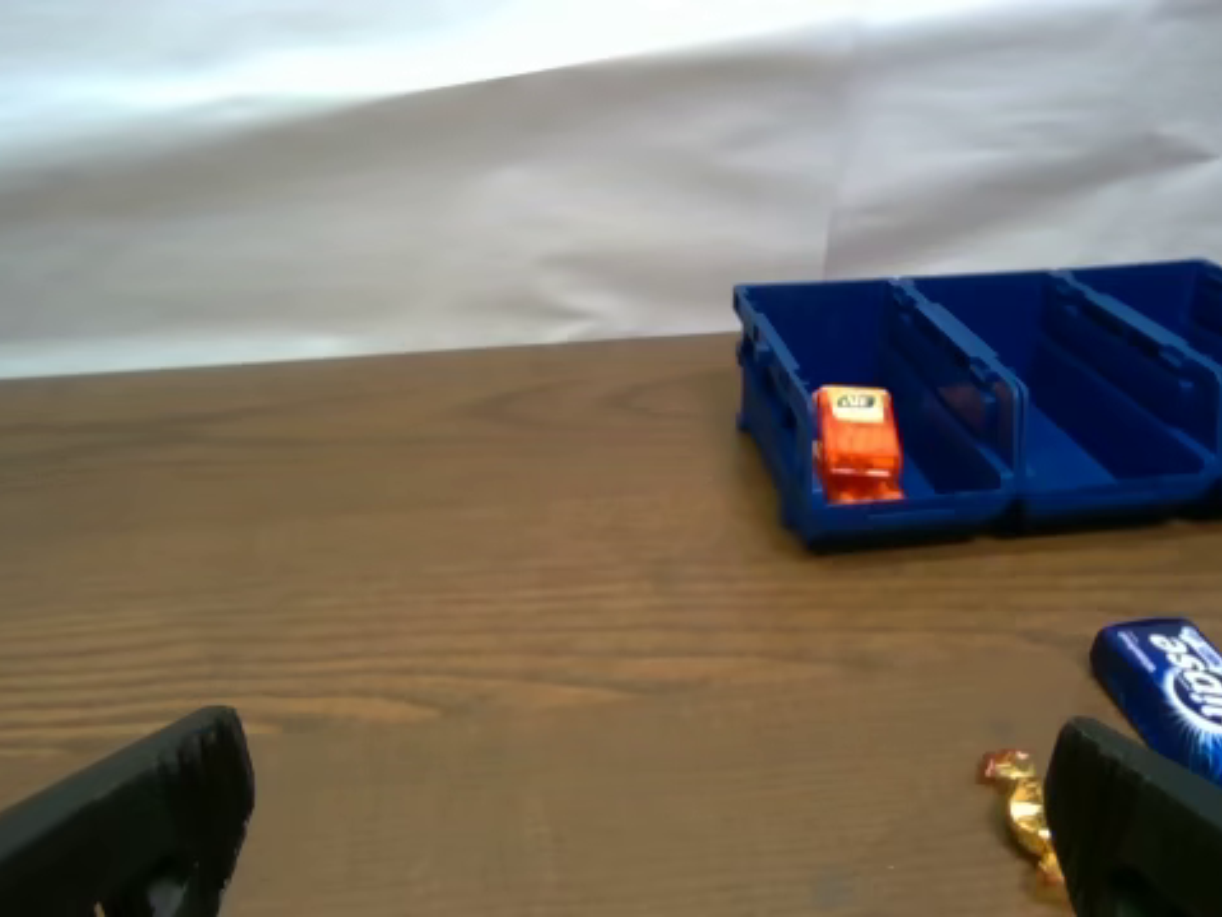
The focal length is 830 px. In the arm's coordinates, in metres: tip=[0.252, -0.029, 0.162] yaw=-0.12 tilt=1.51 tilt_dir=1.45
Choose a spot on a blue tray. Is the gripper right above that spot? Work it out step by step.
Blue tray: at (1139, 390)
Going straight down, the gripper lands: below the picture
Offset right in the picture ≈ 0.243 m
Offset up in the picture ≈ 0.338 m
Picture right, in the arm's axes = (cos(yaw), sin(yaw)) = (cos(-0.12), sin(-0.12)) = (0.993, -0.120)
Picture up, in the arm's axes = (-sin(yaw), cos(yaw)) = (0.120, 0.993)
Move = offset right × picture right + offset up × picture up = 0.243 × (0.993, -0.120) + 0.338 × (0.120, 0.993) = (0.282, 0.306) m
New position = tip + move = (0.252, -0.029) + (0.282, 0.306) = (0.534, 0.277) m
Distance to move = √(0.282² + 0.306²) = 0.416 m
Lined up (within 0.02 m)? 0.416 ≥ 0.02, so no
